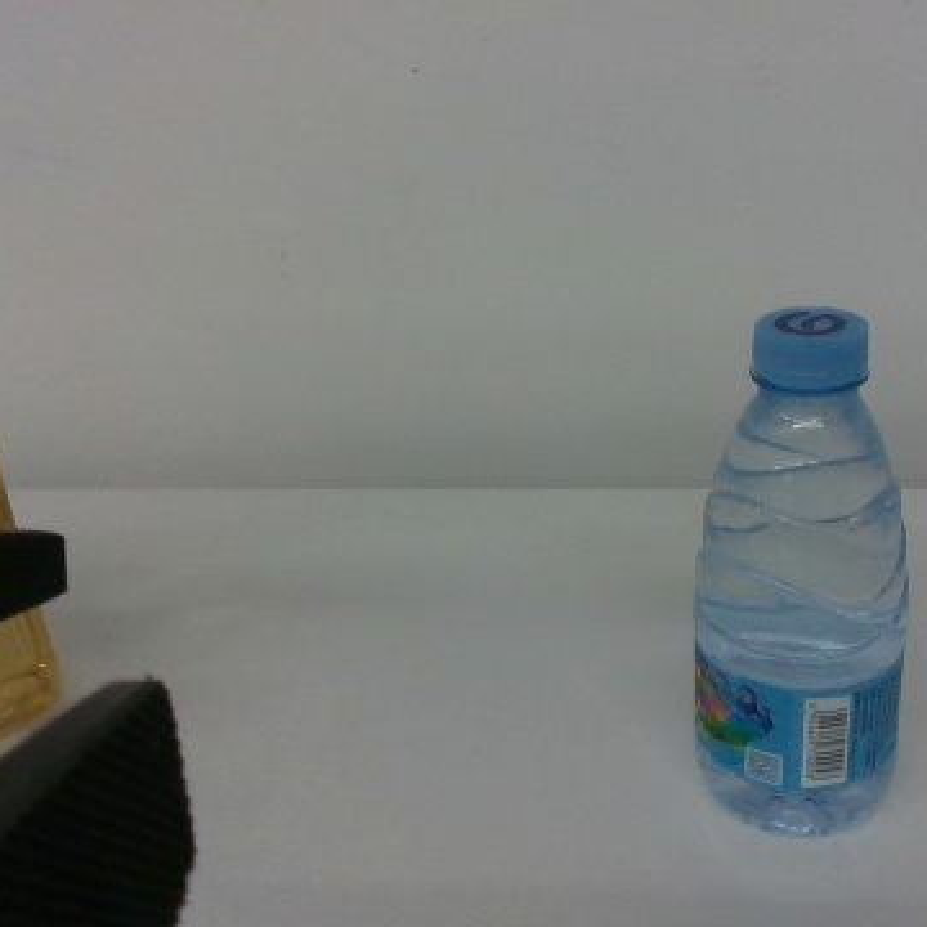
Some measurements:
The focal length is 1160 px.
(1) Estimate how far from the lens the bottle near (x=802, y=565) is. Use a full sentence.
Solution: The bottle near (x=802, y=565) appears at a camera distance of 13.1 inches.
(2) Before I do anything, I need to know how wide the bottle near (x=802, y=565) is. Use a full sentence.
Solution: The real width of the bottle near (x=802, y=565) is roughly 2.4 inches.
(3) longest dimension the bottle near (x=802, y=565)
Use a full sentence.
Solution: The span of the bottle near (x=802, y=565) along its longest direction is 6.5 inches.
